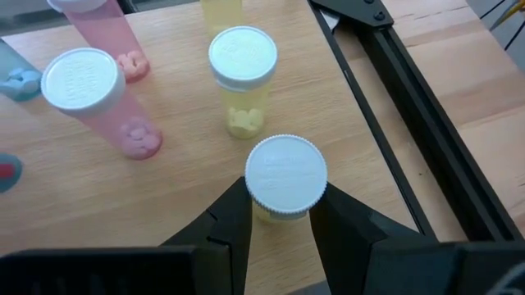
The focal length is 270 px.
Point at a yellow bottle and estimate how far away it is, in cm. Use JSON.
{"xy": [243, 48], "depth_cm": 10.0}
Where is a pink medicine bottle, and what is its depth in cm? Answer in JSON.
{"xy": [83, 86], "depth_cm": 9.2}
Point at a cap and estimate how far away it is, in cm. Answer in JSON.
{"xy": [285, 173], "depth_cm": 8.3}
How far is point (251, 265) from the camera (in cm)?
13.3
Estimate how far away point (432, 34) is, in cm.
24.1
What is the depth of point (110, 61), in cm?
9.5
